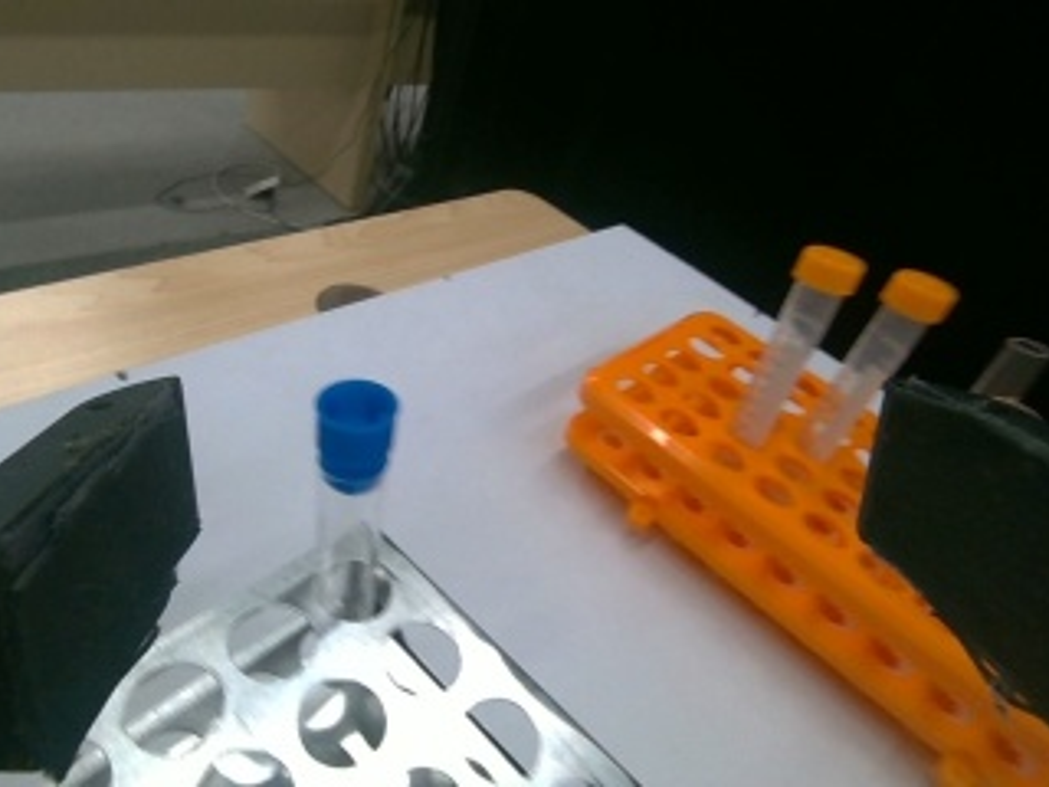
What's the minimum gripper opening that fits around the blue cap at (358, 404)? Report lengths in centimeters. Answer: 1.4 centimeters
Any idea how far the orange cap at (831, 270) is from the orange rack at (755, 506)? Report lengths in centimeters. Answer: 9.1 centimeters
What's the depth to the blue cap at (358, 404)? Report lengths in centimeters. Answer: 14.3 centimeters
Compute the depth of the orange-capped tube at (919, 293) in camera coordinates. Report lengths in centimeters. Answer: 25.5 centimeters
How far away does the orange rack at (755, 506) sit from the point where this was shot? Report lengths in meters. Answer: 0.268 meters
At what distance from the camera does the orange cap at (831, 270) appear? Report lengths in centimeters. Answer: 25.5 centimeters
